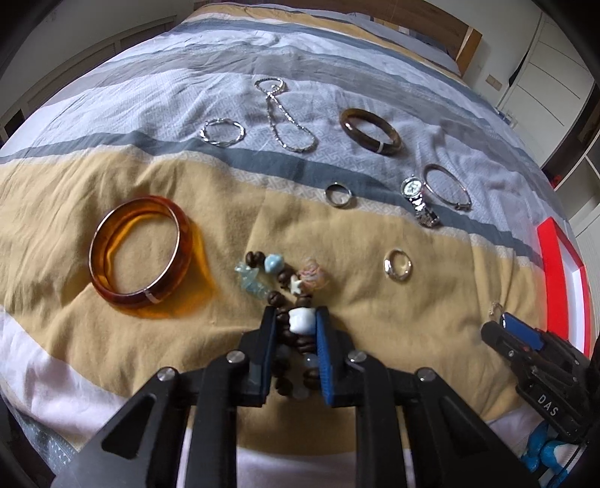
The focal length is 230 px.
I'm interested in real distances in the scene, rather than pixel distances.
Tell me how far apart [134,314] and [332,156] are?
0.185 meters

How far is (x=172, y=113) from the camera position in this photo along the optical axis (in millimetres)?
181

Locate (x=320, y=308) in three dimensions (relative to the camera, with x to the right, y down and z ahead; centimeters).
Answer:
(1.2, 2.8, 11.4)

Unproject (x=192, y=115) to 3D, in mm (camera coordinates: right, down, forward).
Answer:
(-104, -137, 182)

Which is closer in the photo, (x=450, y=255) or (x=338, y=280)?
(x=338, y=280)

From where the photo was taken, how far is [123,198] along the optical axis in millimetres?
125

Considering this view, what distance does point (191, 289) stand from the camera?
0.114m

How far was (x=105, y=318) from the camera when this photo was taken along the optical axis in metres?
0.093

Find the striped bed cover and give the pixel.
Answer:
(94, 338)

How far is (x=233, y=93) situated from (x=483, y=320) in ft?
1.098

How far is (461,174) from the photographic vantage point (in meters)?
0.227

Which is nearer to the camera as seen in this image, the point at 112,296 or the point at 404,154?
the point at 112,296

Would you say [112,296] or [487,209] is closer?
[112,296]

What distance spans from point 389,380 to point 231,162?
0.169 m

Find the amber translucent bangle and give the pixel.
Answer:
(141, 255)

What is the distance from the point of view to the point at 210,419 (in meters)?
0.047

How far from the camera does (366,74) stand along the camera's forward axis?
1.110 feet

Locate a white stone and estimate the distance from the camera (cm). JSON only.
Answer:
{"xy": [302, 321], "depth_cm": 10.7}

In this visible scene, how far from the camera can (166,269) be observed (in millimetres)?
108

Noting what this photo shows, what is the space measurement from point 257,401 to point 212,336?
0.045 m
